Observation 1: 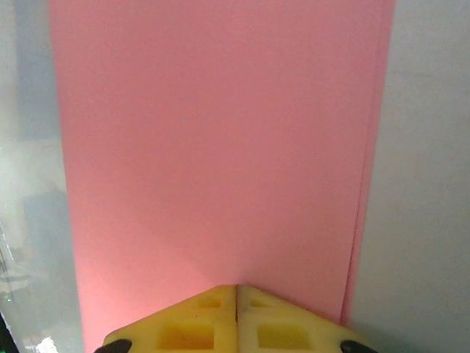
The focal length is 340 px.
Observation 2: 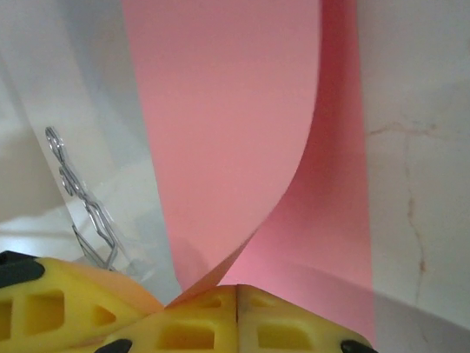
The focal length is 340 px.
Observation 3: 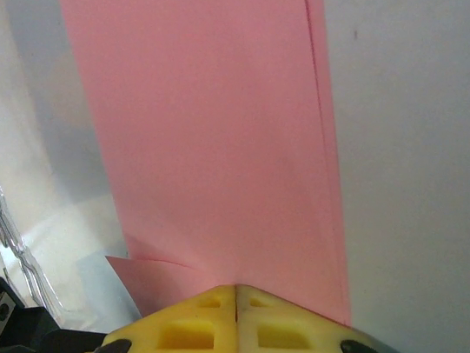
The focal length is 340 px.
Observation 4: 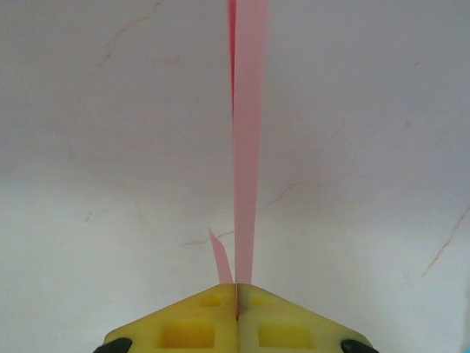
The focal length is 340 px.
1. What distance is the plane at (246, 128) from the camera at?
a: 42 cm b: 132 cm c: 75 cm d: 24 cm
d
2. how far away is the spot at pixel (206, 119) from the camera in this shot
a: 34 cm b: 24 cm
b
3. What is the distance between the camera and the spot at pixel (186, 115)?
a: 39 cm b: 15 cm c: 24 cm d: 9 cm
c
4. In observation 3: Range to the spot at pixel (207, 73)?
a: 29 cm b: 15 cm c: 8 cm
c
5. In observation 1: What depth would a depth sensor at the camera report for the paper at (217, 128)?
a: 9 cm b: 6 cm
a
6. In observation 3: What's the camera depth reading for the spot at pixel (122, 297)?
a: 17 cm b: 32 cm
a
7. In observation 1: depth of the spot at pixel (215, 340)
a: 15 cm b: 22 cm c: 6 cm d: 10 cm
c
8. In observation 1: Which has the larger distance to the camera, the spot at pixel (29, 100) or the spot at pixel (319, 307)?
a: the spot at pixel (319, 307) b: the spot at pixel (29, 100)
b
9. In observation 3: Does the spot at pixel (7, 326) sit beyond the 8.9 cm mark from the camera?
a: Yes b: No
a
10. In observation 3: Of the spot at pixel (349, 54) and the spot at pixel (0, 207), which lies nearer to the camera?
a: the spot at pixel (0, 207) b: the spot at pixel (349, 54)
b
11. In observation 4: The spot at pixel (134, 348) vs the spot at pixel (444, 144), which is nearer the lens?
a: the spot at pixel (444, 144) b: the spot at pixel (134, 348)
b
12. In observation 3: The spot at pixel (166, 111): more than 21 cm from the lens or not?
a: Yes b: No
b
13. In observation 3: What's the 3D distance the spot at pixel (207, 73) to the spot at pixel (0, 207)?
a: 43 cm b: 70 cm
a
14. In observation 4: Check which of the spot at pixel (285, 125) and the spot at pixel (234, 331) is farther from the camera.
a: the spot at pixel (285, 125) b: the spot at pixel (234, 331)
a
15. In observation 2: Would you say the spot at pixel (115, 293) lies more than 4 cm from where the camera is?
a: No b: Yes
b
